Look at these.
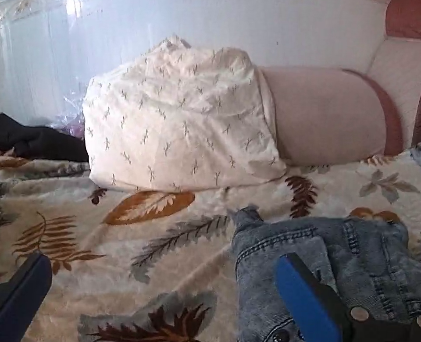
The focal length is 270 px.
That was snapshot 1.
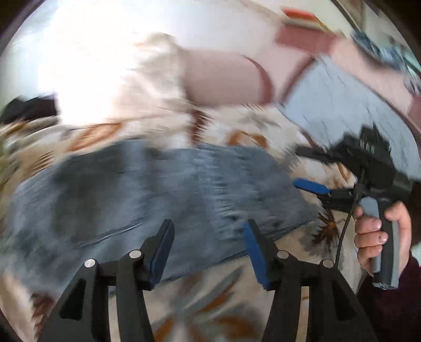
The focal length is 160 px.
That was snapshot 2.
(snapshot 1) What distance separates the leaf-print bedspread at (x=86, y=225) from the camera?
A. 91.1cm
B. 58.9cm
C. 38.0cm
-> C
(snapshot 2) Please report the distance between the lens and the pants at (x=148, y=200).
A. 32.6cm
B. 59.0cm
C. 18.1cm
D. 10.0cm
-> C
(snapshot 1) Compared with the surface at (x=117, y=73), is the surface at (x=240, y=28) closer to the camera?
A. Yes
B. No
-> B
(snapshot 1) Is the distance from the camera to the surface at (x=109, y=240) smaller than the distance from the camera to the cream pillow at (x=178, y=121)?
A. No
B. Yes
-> B
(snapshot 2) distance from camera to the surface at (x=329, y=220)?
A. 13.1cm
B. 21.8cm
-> B
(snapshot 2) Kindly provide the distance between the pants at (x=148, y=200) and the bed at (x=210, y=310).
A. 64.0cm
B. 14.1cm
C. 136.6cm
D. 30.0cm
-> B
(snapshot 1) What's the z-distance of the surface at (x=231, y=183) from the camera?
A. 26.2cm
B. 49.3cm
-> B
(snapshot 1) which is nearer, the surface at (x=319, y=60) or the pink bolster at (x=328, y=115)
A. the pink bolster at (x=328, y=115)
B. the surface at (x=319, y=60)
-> A
